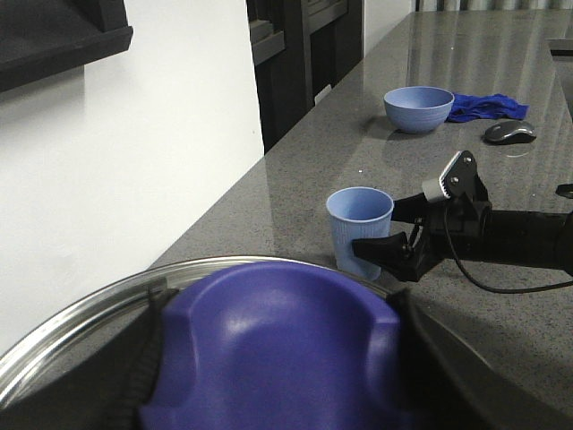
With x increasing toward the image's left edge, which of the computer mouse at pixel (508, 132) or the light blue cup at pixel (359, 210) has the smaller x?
the computer mouse

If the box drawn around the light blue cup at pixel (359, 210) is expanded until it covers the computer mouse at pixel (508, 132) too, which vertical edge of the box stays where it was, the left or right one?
left

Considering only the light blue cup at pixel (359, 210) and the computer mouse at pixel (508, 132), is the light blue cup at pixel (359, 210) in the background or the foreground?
the foreground

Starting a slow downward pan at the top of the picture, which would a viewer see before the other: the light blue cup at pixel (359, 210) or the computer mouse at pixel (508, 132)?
the computer mouse

